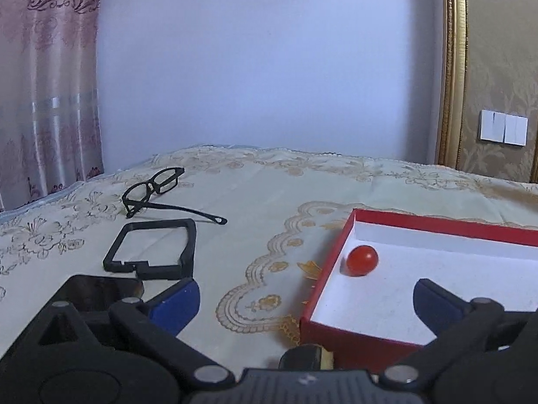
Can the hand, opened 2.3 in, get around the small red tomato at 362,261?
Yes
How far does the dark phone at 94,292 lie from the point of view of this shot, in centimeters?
Around 21.5 cm
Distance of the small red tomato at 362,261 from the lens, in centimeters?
Around 27.1 cm
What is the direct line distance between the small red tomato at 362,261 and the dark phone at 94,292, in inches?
Around 9.0 in
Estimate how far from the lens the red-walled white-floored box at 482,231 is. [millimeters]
Around 307 mm
